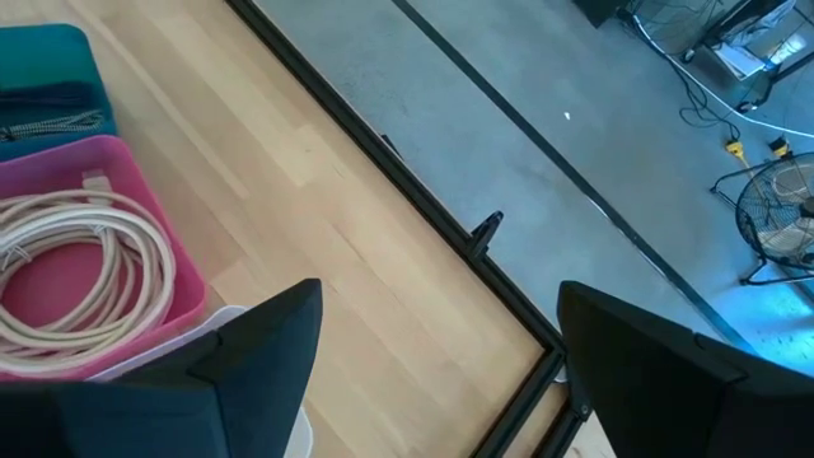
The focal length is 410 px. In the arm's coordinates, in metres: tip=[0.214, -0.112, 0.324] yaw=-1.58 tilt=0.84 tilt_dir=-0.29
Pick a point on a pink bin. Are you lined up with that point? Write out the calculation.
Pink bin: at (43, 172)
Going straight down, the gripper lands at: (310, 385)
Offset right in the picture ≈ -0.253 m
Offset up in the picture ≈ 0.164 m
Picture right, in the arm's axes = (cos(yaw), sin(yaw)) = (cos(-1.58), sin(-1.58)) = (-0.009, -1.000)
Picture up, in the arm's axes = (-sin(yaw), cos(yaw)) = (1.000, -0.009)
Move = offset right · picture right + offset up · picture up = -0.253 · (-0.009, -1.000) + 0.164 · (1.000, -0.009) = (0.166, 0.252) m
Target = tip + move = (0.214, -0.112) + (0.166, 0.252) = (0.380, 0.140) m
Distance to move = √(0.166² + 0.252²) = 0.302 m
Lined up (within 0.02 m)? 0.302 ≥ 0.02, so no
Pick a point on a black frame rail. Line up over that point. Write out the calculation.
Black frame rail: at (471, 243)
Going straight down, the gripper lands at: (310, 385)
Offset right in the picture ≈ 0.174 m
Offset up in the picture ≈ 0.167 m
Picture right, in the arm's axes = (cos(yaw), sin(yaw)) = (cos(-1.58), sin(-1.58)) = (-0.009, -1.000)
Picture up, in the arm's axes = (-sin(yaw), cos(yaw)) = (1.000, -0.009)
Move = offset right · picture right + offset up · picture up = 0.174 · (-0.009, -1.000) + 0.167 · (1.000, -0.009) = (0.165, -0.176) m
Target = tip + move = (0.214, -0.112) + (0.165, -0.176) = (0.379, -0.288) m
Distance to move = √(0.165² + (-0.176)²) = 0.241 m
Lined up before moving (within 0.02 m)? 0.241 ≥ 0.02, so no
